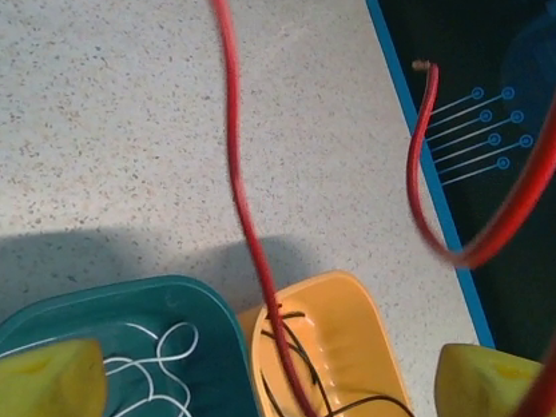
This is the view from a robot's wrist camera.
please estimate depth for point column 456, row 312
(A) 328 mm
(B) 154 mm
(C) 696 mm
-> C
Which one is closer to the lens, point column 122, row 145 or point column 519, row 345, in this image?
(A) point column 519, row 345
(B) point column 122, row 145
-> B
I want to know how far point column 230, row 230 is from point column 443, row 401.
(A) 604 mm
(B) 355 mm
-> B
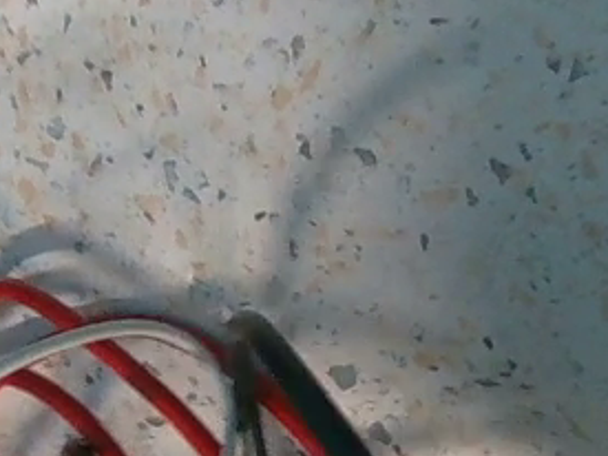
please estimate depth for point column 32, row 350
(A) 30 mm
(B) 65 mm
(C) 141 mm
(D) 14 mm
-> C
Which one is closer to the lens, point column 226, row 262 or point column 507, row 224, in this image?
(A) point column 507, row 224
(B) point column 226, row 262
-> A
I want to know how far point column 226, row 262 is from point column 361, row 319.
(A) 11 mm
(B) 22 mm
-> B
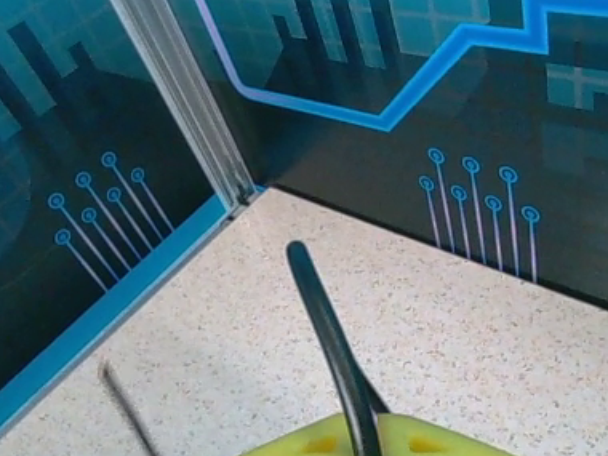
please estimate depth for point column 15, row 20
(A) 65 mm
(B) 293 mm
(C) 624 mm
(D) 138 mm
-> C
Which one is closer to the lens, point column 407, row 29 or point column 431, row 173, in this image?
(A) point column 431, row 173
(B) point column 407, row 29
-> B
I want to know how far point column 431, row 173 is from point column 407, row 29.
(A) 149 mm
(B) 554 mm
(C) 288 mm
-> A
